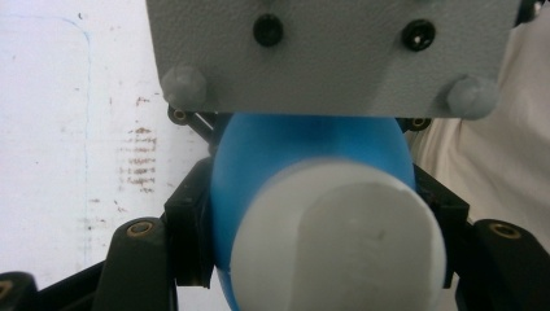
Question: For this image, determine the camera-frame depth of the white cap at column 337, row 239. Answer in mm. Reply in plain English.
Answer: I'd estimate 56 millimeters.

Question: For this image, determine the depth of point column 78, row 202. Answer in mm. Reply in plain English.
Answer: I'd estimate 316 millimeters.

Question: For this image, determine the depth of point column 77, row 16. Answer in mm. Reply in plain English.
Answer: I'd estimate 306 millimeters.

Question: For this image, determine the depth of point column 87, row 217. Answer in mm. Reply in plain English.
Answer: I'd estimate 317 millimeters.

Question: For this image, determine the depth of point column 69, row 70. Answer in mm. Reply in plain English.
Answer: I'd estimate 308 millimeters.

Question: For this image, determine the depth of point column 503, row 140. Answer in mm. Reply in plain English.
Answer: I'd estimate 328 millimeters.

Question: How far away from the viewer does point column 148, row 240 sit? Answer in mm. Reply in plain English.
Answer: Close to 68 millimeters.

